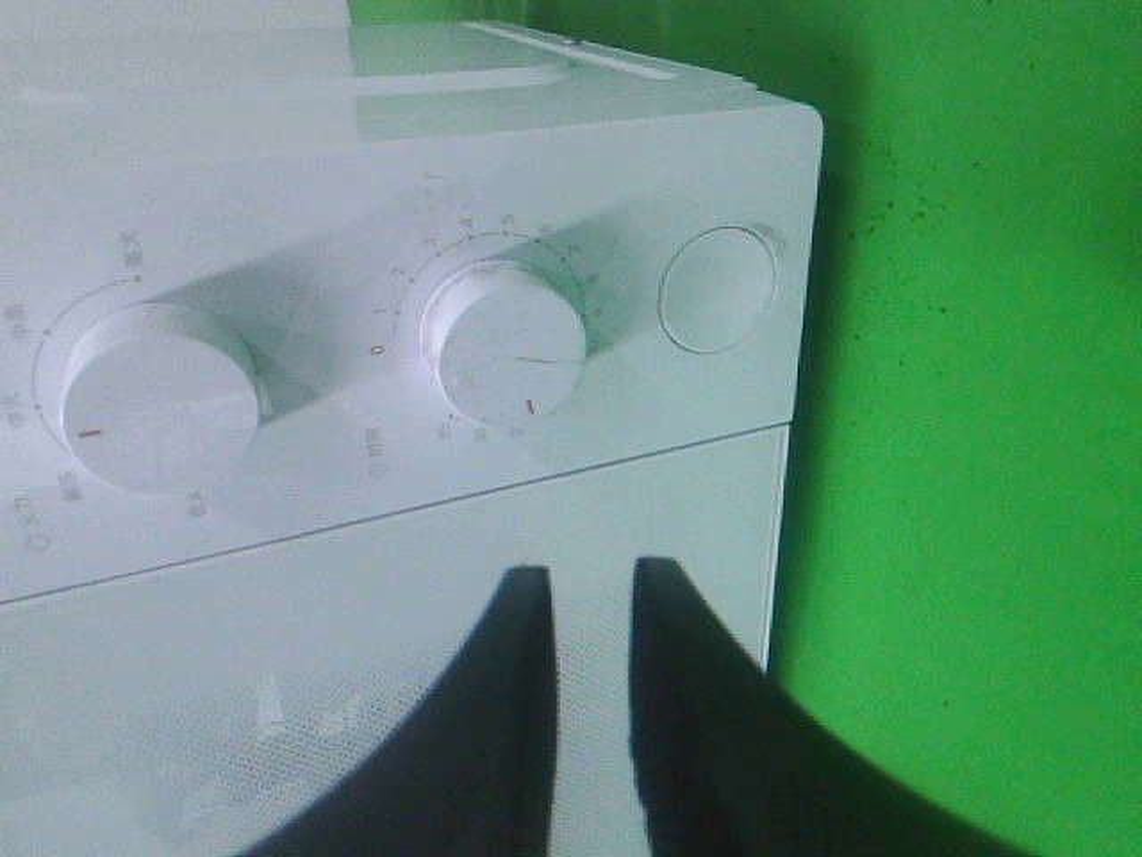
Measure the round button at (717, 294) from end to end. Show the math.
Actual size ~ 3.4 cm
Opposite edges: (717, 227), (717, 352)
Size in the image = 352 - 227 = 125 px
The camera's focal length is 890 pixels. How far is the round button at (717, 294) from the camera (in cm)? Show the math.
Depth = focal length * actual size / size in the image = 890 * 3.4 / 125 = 24.2 cm
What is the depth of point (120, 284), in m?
0.182
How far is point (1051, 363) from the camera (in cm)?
19.2
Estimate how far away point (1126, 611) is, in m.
0.183
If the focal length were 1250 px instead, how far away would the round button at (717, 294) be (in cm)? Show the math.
Depth = focal length * actual size / size in the image = 1250 * 3.4 / 125 = 34.0 cm
